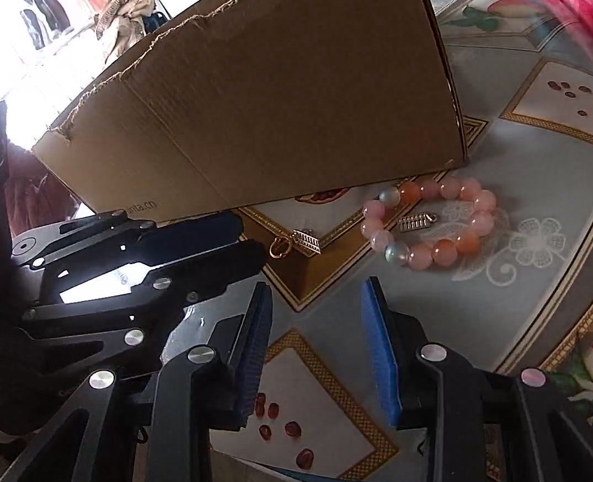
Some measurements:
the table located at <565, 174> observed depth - 4 inches
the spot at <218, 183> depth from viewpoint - 8 inches
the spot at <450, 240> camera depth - 5 inches
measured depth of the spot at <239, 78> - 5 inches
